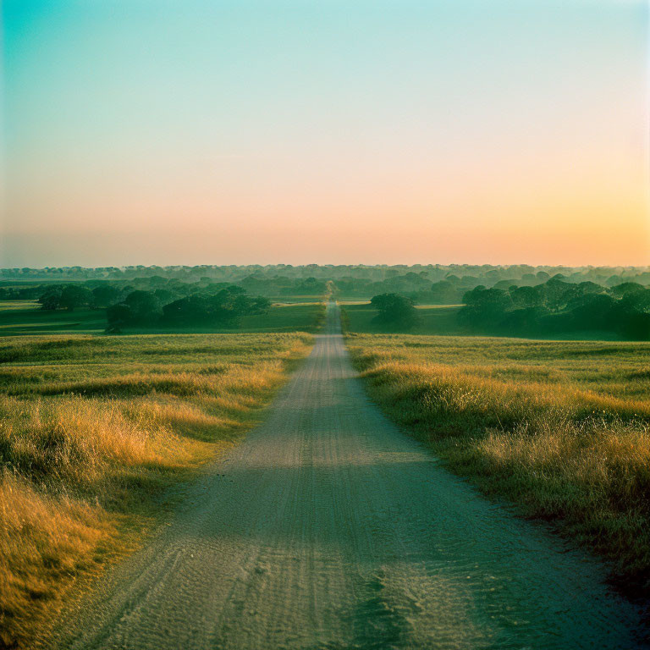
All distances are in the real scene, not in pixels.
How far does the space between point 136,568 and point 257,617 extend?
5.58 feet

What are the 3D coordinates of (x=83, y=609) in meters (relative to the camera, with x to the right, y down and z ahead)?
(-2.21, 2.61, 4.48)

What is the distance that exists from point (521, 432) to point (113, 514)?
7.58m

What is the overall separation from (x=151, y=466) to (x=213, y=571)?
397 centimetres

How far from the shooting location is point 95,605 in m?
4.54

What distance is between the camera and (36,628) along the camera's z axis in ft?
13.7

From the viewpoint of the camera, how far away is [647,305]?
2554 inches

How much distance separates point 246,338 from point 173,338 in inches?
344

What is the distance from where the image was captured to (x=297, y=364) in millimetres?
30469

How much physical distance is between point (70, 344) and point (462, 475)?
4584cm

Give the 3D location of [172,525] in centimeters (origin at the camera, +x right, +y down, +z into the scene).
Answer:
(-199, 261, 639)

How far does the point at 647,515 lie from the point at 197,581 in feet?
16.7

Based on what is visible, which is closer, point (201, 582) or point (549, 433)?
point (201, 582)

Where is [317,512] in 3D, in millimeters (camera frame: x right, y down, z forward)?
(-100, 2594, 6777)

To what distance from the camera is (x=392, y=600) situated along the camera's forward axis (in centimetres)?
454

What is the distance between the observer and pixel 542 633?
4098 mm

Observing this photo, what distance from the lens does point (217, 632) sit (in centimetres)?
411

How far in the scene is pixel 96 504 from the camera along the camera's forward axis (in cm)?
647

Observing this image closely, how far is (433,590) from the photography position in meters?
4.71

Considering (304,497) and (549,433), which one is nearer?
(304,497)

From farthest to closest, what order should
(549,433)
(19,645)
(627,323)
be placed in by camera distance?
(627,323) > (549,433) > (19,645)

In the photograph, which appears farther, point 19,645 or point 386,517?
point 386,517

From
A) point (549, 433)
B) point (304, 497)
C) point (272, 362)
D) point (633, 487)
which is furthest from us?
point (272, 362)
